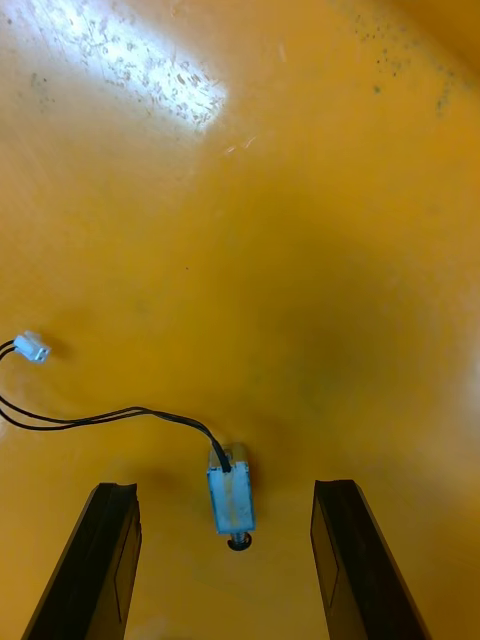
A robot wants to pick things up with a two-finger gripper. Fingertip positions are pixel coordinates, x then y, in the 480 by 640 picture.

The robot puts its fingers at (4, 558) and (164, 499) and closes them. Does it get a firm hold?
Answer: No

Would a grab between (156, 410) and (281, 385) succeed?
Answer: No

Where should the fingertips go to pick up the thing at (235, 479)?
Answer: [[172, 497], [290, 483]]

